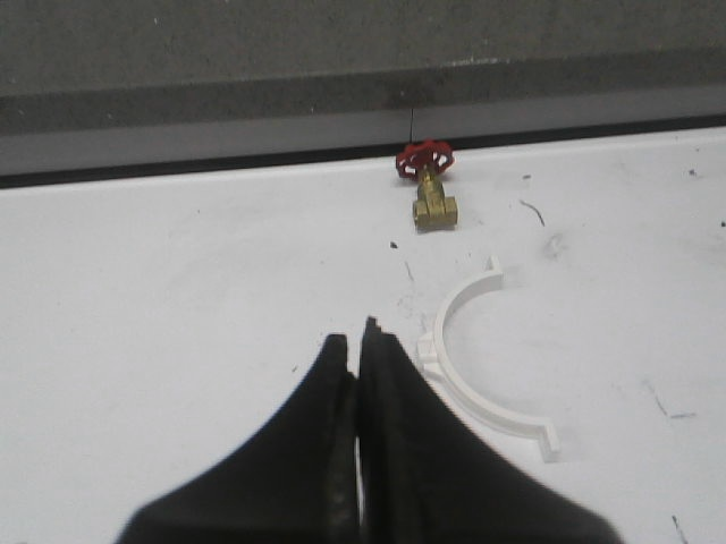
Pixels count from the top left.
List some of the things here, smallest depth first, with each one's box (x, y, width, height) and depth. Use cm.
- white plastic semicircular ring: [417, 255, 143, 206]; 37.9 cm
- brass valve with red handle: [396, 139, 62, 91]; 47.7 cm

